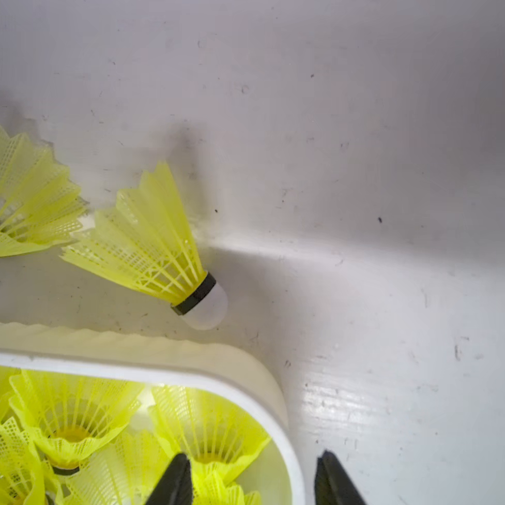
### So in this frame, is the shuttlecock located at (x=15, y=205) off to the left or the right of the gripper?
left

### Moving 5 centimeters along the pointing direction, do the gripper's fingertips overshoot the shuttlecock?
no

